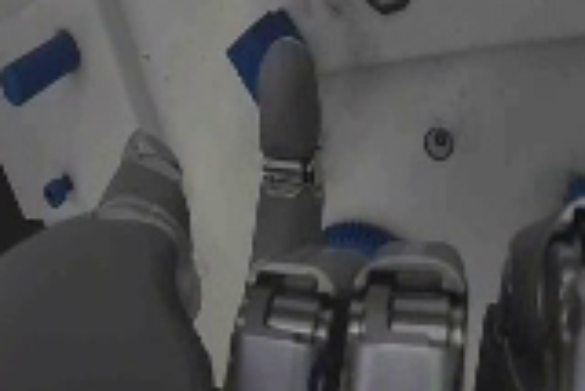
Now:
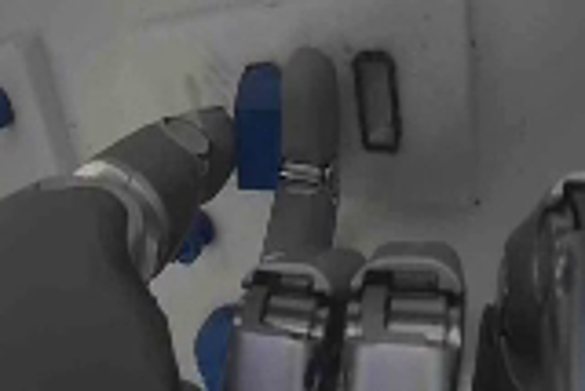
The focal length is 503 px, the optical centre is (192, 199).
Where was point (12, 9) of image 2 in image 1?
out of view
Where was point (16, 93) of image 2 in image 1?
[83, 31]
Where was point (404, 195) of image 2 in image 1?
[537, 34]
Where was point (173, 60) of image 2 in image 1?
out of view
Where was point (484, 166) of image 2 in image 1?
out of view
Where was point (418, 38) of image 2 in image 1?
out of view
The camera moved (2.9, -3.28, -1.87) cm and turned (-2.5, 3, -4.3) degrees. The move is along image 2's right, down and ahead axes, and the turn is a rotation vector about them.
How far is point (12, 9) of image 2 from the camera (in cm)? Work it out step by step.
Match in image 1: out of view, so can't triangulate
Depth by eye ≈ 22.4 cm
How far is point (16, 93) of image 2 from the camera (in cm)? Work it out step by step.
Match in image 1: (83, 31)
Lens distortion: too large to triangulate
Depth by eye ≈ 22.8 cm
